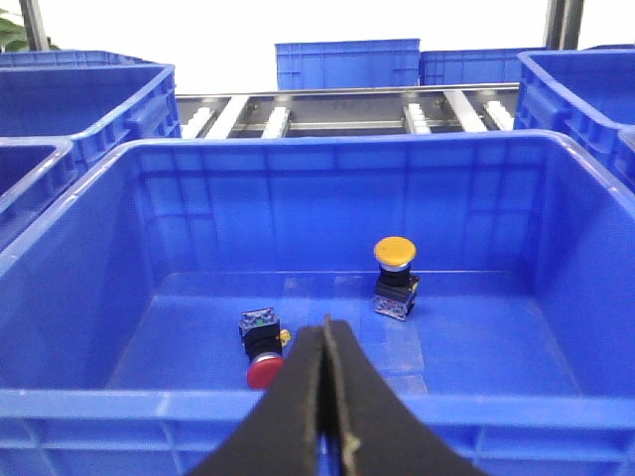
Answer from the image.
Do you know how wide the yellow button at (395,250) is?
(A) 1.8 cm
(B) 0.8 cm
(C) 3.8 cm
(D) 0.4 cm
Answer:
(C)
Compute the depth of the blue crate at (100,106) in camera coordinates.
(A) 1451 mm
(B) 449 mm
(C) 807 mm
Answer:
(C)
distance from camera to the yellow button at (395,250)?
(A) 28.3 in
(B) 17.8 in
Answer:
(B)
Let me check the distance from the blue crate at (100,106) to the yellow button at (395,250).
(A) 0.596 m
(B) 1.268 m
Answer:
(A)
